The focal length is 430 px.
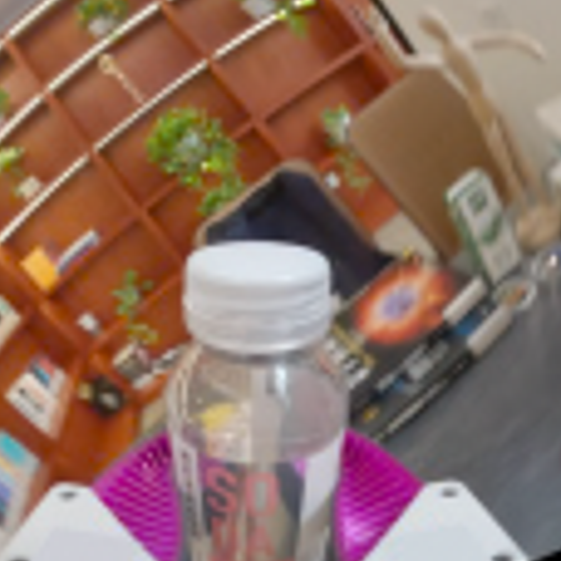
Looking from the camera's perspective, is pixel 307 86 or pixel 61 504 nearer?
pixel 61 504

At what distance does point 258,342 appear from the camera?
8.6cm

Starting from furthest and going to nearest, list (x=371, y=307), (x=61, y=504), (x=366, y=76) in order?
(x=366, y=76) → (x=371, y=307) → (x=61, y=504)

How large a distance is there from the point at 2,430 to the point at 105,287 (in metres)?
1.180

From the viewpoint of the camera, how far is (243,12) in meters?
2.122

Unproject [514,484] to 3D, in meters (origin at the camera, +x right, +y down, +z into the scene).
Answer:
(0.200, 0.175, 0.292)

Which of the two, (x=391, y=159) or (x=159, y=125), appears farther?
(x=159, y=125)

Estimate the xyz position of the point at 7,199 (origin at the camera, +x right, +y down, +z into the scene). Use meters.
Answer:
(-1.617, -0.465, 2.152)

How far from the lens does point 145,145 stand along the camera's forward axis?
7.401 ft

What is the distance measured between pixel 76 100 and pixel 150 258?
1041 mm

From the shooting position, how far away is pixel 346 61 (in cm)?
233.8

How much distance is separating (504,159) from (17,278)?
2480mm

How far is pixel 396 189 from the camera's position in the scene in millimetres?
1042

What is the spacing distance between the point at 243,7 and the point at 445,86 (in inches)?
59.23

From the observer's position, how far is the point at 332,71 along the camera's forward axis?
2.334 metres

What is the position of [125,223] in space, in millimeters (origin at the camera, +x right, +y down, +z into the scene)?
(-859, -310, 2270)

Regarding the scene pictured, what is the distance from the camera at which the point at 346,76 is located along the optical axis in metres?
2.376

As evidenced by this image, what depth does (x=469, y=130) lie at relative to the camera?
1059 mm

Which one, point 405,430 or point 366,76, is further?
point 366,76

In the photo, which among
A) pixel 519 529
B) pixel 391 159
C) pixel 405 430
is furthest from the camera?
pixel 391 159

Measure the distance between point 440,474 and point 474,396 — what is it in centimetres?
9.1

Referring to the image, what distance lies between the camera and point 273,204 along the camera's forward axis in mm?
1042

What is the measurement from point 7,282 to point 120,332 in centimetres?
78.7
